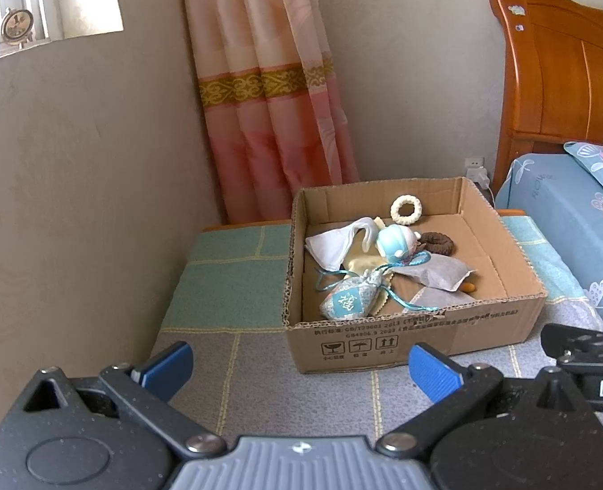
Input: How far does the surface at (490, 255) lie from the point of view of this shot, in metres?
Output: 0.382 m, roughly.
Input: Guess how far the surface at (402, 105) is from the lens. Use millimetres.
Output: 1057 mm from the camera.
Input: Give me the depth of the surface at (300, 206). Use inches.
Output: It's about 17.8 in away.
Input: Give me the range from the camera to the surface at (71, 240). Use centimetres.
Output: Roughly 27.3 cm.
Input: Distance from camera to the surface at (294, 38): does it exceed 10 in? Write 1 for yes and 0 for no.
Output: 1
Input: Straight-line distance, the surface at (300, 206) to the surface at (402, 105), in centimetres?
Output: It comes to 82.7 cm.
